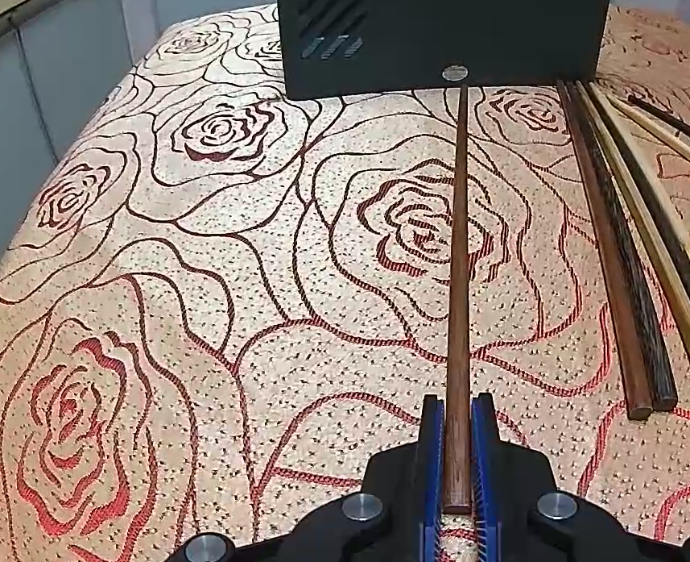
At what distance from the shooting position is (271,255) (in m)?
0.185

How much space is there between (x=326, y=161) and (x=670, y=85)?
0.936 ft

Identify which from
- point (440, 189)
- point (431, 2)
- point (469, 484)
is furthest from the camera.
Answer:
point (431, 2)

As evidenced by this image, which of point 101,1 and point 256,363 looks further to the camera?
point 101,1

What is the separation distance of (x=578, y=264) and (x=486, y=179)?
6.3 centimetres

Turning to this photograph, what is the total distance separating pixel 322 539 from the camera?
7.0 centimetres

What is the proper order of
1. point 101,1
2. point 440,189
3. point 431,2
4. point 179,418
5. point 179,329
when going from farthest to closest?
1. point 101,1
2. point 431,2
3. point 440,189
4. point 179,329
5. point 179,418

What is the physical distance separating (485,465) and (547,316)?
0.078m

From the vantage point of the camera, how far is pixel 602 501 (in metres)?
0.104

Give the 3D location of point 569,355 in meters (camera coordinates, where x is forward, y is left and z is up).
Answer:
(0.139, -0.068, -0.023)

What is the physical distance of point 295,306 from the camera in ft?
0.538

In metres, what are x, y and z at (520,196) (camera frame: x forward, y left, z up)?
(0.200, -0.074, 0.037)

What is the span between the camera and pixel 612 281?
15.7cm

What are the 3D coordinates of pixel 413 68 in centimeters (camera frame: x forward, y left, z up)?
(28.1, -3.7, 12.9)

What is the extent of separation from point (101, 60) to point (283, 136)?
3.053 feet

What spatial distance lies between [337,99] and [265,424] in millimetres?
211

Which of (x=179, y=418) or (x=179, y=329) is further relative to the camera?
(x=179, y=329)

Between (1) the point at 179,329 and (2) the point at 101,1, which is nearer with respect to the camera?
(1) the point at 179,329

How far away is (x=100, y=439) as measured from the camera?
0.436 feet

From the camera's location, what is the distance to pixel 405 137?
24.3cm

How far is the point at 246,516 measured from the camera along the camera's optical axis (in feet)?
0.375

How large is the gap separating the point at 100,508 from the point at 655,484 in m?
0.152

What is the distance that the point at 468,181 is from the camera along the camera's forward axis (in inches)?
8.27
